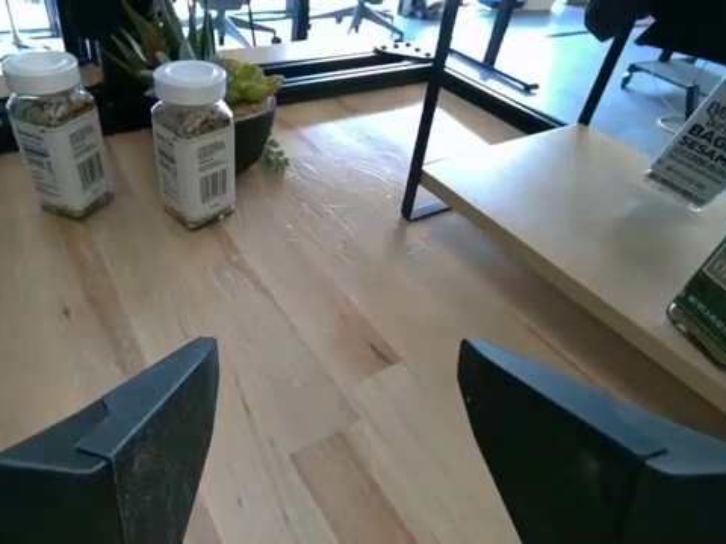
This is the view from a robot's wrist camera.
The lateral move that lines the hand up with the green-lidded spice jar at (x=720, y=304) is 7 in to the right.
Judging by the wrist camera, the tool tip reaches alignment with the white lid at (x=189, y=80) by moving up.
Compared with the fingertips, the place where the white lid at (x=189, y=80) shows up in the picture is higher.
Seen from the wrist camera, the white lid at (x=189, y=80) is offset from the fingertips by 3 in to the left.
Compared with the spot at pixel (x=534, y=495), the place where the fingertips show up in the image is higher.
